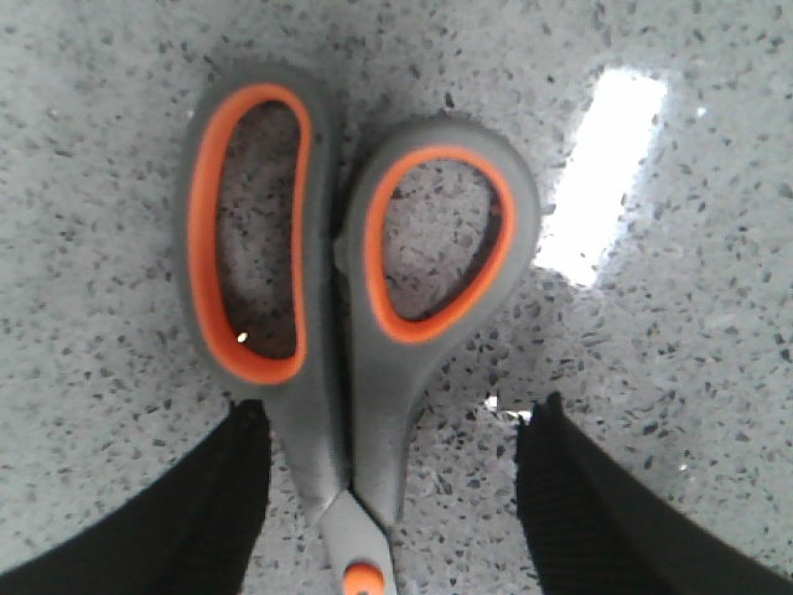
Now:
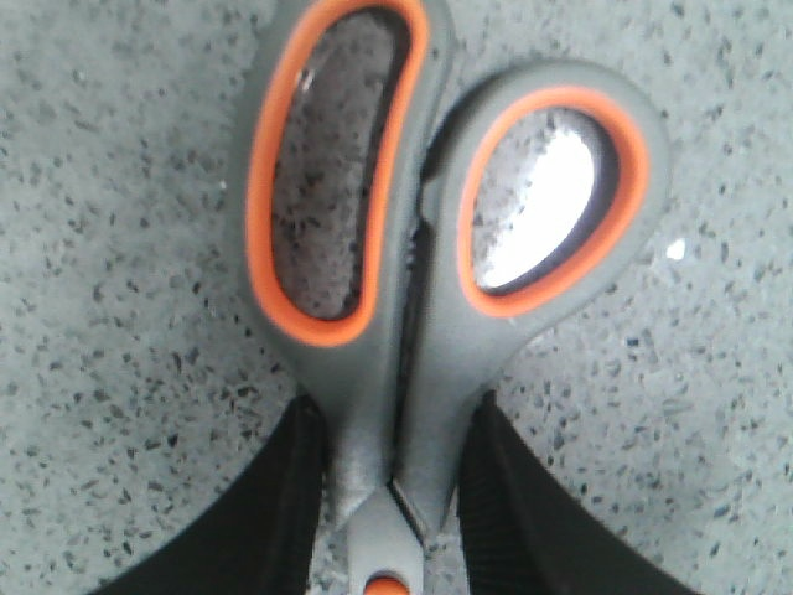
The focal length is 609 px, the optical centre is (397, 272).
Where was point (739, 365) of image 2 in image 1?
[644, 298]
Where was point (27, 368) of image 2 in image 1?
[46, 355]
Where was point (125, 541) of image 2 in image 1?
hidden
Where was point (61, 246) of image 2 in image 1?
[56, 253]
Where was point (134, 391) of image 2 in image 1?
[131, 366]
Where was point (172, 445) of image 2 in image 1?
[168, 408]
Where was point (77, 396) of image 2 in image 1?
[87, 374]
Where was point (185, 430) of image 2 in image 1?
[176, 395]
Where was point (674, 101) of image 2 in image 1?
[556, 66]
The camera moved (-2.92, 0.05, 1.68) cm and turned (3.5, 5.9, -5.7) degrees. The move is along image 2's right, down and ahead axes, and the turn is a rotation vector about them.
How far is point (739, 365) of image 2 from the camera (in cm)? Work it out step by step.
In image 1: (644, 298)
Lens distortion: small
Without the rotation = (644, 298) rotated by (-3.5, -5.9, 5.7) degrees = (569, 355)
Disparity in x = 569 - 739 = -170 px
Pixels from centre = 569 - 397 = 172 px
Depth = (focal length * move right - pixels from centre * move ahead) / disparity = (609 * (-2.92) - 172 * 1.68) / (-170) = (-1778.28 - 288.96) / (-170) = -2067.24 / (-170) = 12.2 cm
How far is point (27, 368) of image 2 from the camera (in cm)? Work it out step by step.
In image 1: (46, 355)
Lens distortion: small
Without the rotation = (46, 355) rotated by (-3.5, -5.9, 5.7) degrees = (-56, 359)
Disparity in x = -56 - 27 = -83 px
Pixels from centre = -56 - 397 = -453 px
Depth = (focal length * move right - pixels from centre * move ahead) / disparity = (609 * (-2.92) - (-453) * 1.68) / (-83) = (-1778.28 - (-761.04)) / (-83) = -1017.24 / (-83) = 12.3 cm
